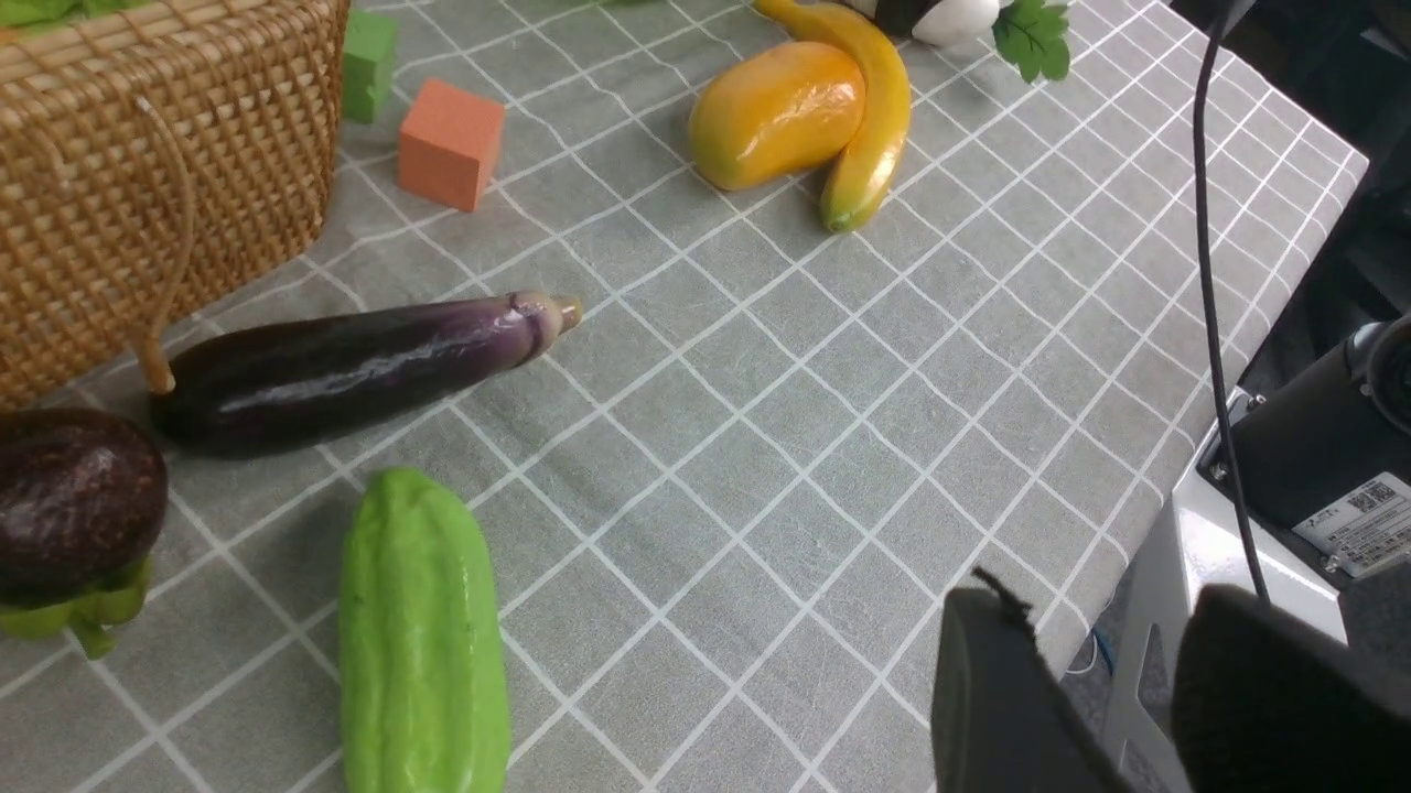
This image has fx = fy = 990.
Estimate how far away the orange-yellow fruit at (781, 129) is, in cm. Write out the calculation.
Real size ≈ 6.0 cm
Edge pixels: (758, 55), (795, 171)
Apparent size = √((795 - 758)² + (171 - 55)²) = 122 px
Distance from the camera = focal length · real size / apparent size = 990 · 6.0 / 122 = 48.7 cm
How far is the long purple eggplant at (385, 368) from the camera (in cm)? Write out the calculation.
Real size ≈ 14.9 cm
Edge pixels: (150, 410), (556, 339)
Apparent size = √((556 - 150)² + (410 - 339)²) = 412 px
Distance from the camera = focal length · real size / apparent size = 990 · 14.9 / 412 = 35.8 cm
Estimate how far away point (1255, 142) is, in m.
0.754
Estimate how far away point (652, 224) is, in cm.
48.4
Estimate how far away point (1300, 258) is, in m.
0.680
